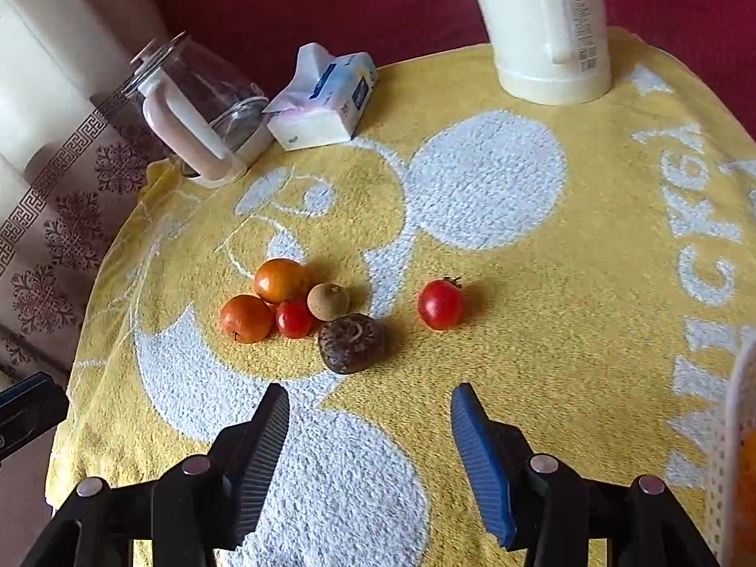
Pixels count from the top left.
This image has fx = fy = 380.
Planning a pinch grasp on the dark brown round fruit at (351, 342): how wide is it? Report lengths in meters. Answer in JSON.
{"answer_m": 0.04}

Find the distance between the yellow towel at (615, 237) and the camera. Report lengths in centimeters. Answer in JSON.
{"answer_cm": 21}

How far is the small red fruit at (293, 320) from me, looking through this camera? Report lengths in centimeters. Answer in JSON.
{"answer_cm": 26}

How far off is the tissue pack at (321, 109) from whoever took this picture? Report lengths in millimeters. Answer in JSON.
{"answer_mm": 352}

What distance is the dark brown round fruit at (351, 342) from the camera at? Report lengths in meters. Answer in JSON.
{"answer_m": 0.23}

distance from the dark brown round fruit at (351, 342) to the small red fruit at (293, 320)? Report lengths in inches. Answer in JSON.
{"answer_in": 2}

